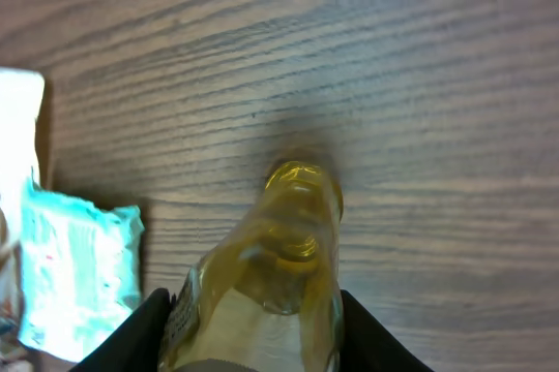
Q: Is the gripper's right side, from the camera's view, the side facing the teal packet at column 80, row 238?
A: no
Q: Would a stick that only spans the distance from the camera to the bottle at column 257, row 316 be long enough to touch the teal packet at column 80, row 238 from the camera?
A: no
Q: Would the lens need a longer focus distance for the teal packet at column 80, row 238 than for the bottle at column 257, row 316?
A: yes
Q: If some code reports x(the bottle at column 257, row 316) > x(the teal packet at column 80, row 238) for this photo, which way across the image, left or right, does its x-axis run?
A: right
